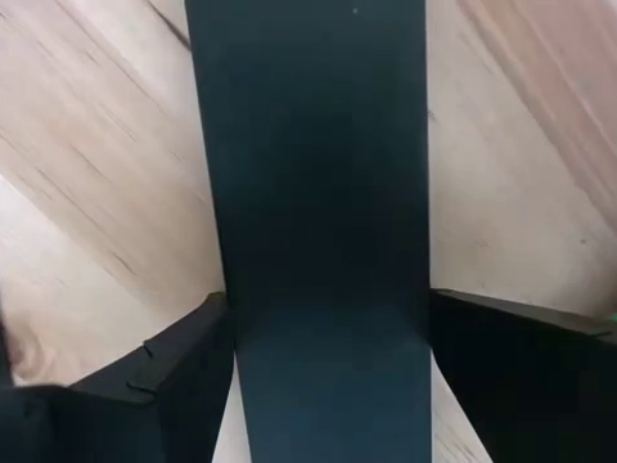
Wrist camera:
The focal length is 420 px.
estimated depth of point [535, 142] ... 10.5 centimetres
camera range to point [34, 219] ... 10.0 centimetres
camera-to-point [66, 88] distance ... 9.2 centimetres
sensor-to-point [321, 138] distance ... 9.2 centimetres
